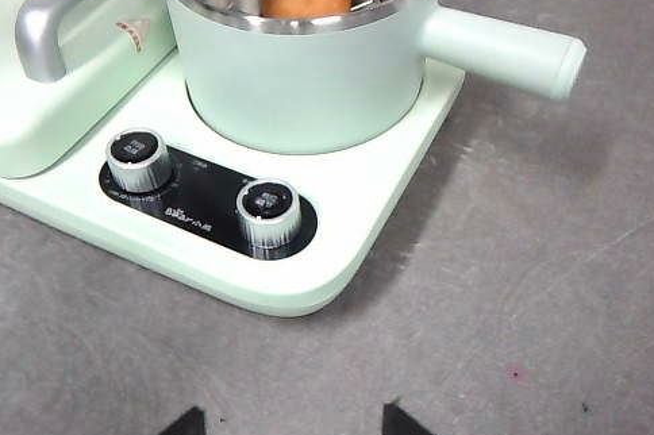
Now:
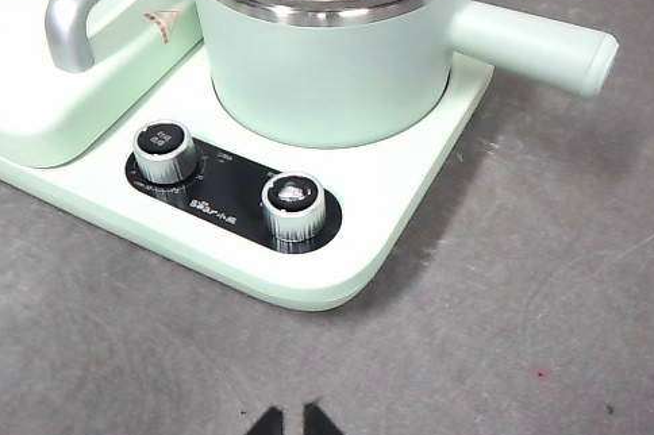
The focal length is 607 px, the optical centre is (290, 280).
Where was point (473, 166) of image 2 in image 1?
[447, 170]
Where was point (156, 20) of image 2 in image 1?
[128, 29]
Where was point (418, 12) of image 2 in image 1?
[389, 20]
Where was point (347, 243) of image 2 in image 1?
[323, 249]
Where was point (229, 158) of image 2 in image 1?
[203, 166]
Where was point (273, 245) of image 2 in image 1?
[249, 251]
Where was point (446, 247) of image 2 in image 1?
[422, 251]
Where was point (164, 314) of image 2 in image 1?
[141, 322]
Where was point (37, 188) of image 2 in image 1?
[10, 198]
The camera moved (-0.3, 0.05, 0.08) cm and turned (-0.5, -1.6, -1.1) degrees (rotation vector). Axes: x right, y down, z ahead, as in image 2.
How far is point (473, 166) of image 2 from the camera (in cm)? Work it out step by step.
Same point in image 1: (447, 170)
Lens distortion: small
Without the rotation = (447, 170) rotated by (0.5, 1.6, 1.1) degrees = (468, 167)
Shift in x = 468 − 473 = -5 px, too small to triangulate
Depth ≈ 42.2 cm
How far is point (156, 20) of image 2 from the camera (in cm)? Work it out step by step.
Same point in image 1: (128, 29)
Lens distortion: small
Without the rotation = (128, 29) rotated by (0.5, 1.6, 1.1) degrees = (150, 22)
Shift in x = 150 − 156 = -6 px, too small to triangulate
Depth ≈ 38.5 cm
